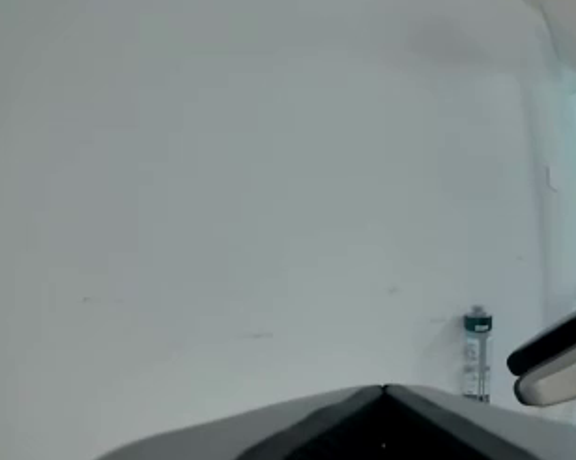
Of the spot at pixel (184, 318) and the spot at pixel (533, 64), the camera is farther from the spot at pixel (533, 64).
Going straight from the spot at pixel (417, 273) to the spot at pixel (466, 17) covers 921 millimeters.
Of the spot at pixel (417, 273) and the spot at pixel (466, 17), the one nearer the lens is the spot at pixel (417, 273).
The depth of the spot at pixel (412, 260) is 554 millimeters.
